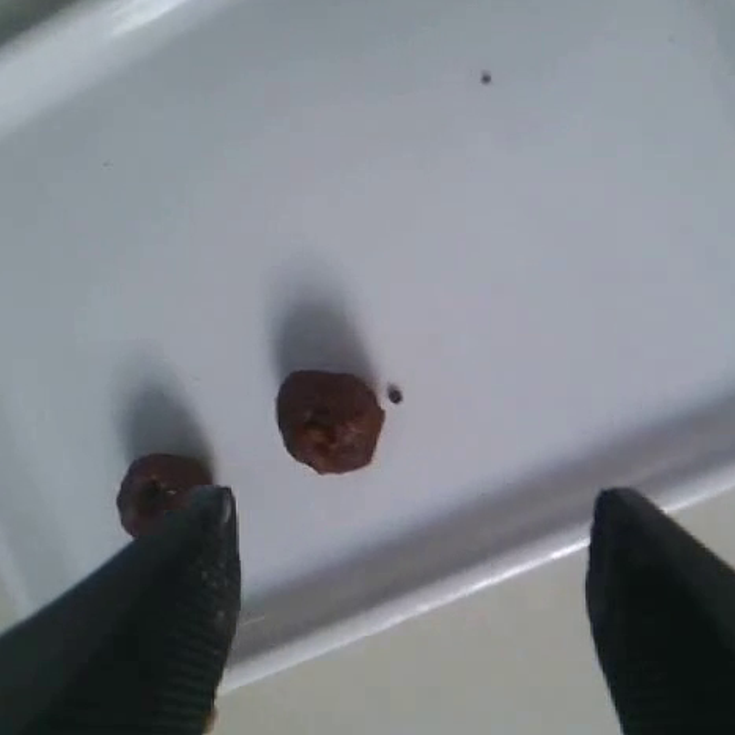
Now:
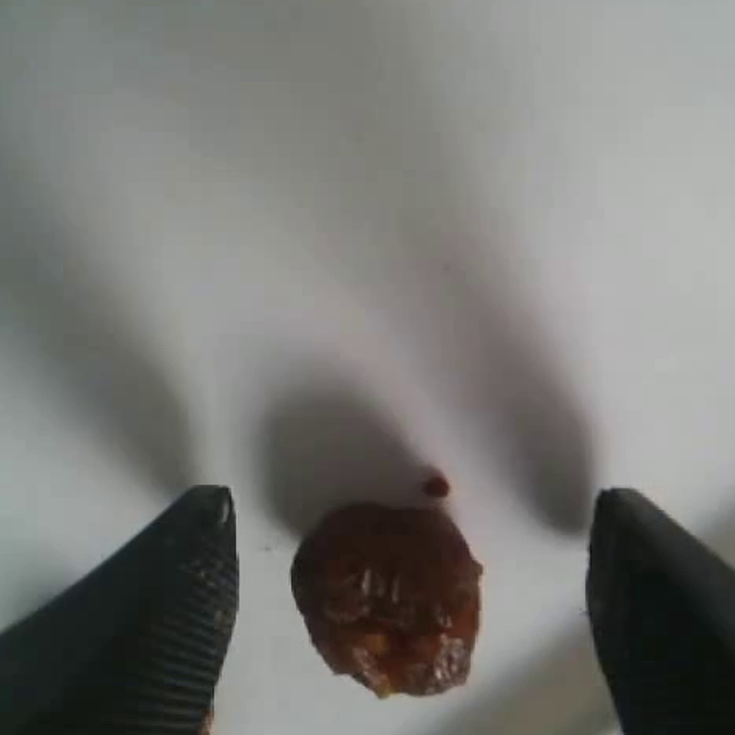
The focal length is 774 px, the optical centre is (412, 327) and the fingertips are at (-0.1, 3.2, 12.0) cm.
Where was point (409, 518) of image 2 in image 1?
[344, 376]
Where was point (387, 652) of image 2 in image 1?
[323, 441]
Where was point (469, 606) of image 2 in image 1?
[370, 414]
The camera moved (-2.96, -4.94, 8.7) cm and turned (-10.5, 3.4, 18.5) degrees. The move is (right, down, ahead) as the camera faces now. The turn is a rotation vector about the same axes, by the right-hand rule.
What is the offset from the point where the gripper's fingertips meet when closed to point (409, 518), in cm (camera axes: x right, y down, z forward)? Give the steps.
Same point in image 1: (344, 376)
Lens distortion: small
Without the rotation = (344, 376) rotated by (10.5, -3.4, -18.5) degrees = (294, 263)
Shift in y = 263 - 518 = -255 px
Pixels from centre = 263 - 327 = -64 px
Depth = (focal length * move down - pixels from centre * move ahead) / shift = (774 * (-4.94) - (-64) * 8.7) / (-255) = (-3823.56 - (-556.8)) / (-255) = -3266.76 / (-255) = 12.8 cm
Right of the camera = (x - centre x) * depth / focal length = (409 - 412) * 12.8 / 774 = 0.0 cm
Down from the camera = (y - centre y) * depth / focal length = (518 - 327) * 12.8 / 774 = 3.2 cm
From the fingertips = (right, down, depth) - fingertips = (0.0, 3.2, 12.8) - (-0.1, 3.2, 12.0) = (0.1, 0.0, 0.8) cm
If I closed now, would that point be between the fingertips? maybe
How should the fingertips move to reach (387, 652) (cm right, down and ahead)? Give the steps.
Same point in image 1: (323, 441)
Lens distortion: small
Without the rotation = (323, 441) rotated by (10.5, -3.4, -18.5) degrees = (296, 331)
Shift in y = 331 - 652 = -321 px
Pixels from centre = 331 - 327 = 4 px
Depth = (focal length * move down - pixels from centre * move ahead) / shift = (774 * (-4.94) - 4 * 8.7) / (-321) = (-3823.56 - 34.8) / (-321) = -3858.36 / (-321) = 12.0 cm
Right of the camera = (x - centre x) * depth / focal length = (387 - 412) * 12.0 / 774 = -0.4 cm
Down from the camera = (y - centre y) * depth / focal length = (652 - 327) * 12.0 / 774 = 5.0 cm
From the fingertips = (right, down, depth) - fingertips = (-0.4, 5.0, 12.0) - (-0.1, 3.2, 12.0) = (-0.3, 1.8, 0.0) cm
If I closed now, would that point be between the fingertips? maybe
